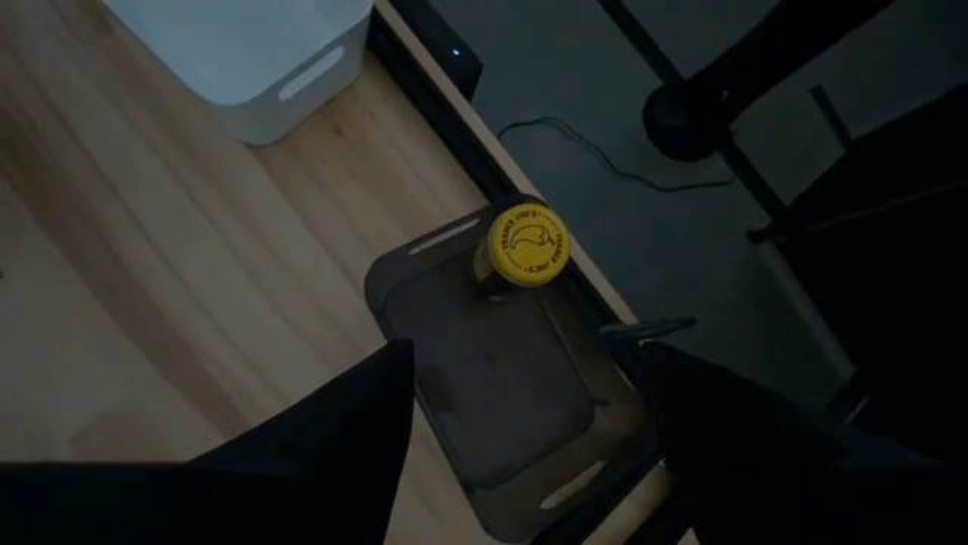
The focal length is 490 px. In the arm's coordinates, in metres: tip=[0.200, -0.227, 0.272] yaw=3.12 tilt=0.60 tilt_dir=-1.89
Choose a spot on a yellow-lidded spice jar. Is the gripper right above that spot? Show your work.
Yellow-lidded spice jar: pixel (522, 255)
Where the gripper would land: (429, 372)
Gap right in the picture ≈ 0.044 m
Gap up in the picture ≈ 0.068 m
Picture right, in the arm's axes = (cos(yaw), sin(yaw)) = (cos(3.12), sin(3.12)) = (-1.000, 0.022)
Picture up, in the arm's axes = (-sin(yaw), cos(yaw)) = (-0.022, -1.000)
Move = gap right × picture right + gap up × picture up = 0.044 × (-1.000, 0.022) + 0.068 × (-0.022, -1.000) = (-0.045, -0.067) m
Goal = tip + move = (0.200, -0.227) + (-0.045, -0.067) = (0.155, -0.294) m
Distance to move = √((-0.045)² + (-0.067)²) = 0.081 m
Lined up (within 0.02 m)? 0.081 ≥ 0.02, so no
